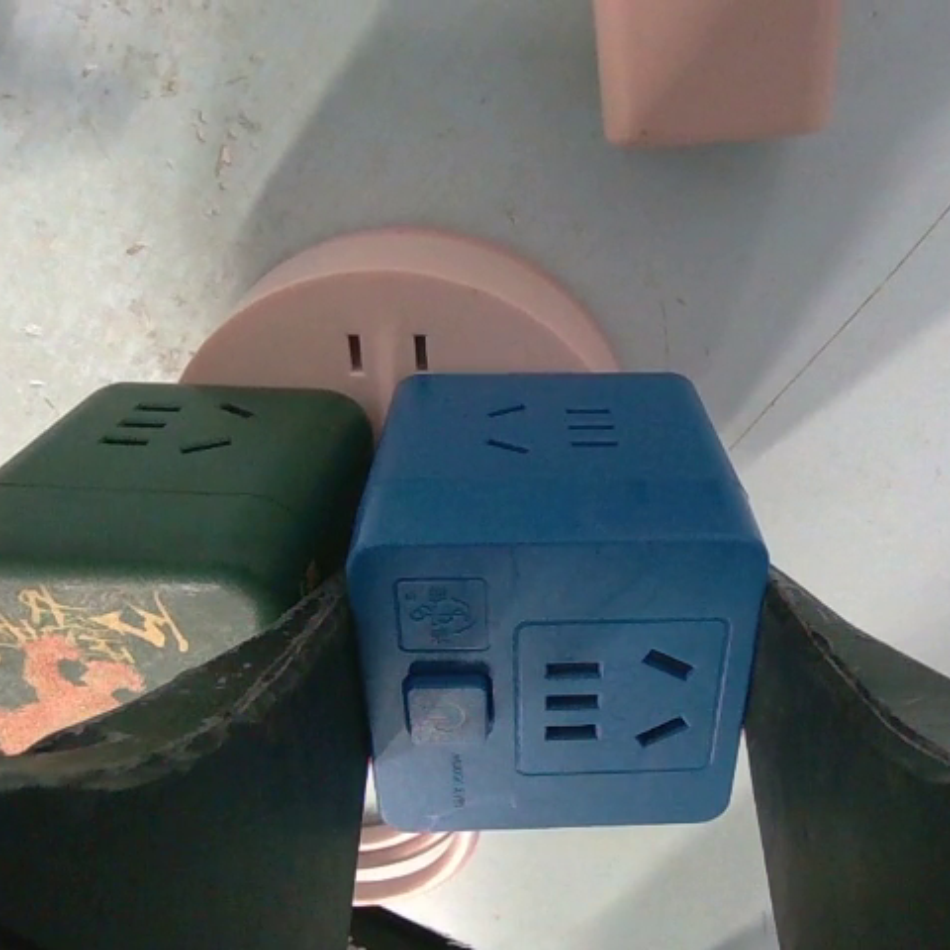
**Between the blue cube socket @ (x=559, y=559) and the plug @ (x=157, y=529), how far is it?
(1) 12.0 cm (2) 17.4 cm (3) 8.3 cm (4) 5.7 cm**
4

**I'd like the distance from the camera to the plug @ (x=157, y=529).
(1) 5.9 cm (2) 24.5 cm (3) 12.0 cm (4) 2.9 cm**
3

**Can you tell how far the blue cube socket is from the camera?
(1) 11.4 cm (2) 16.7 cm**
1

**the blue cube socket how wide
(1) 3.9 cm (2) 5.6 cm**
2

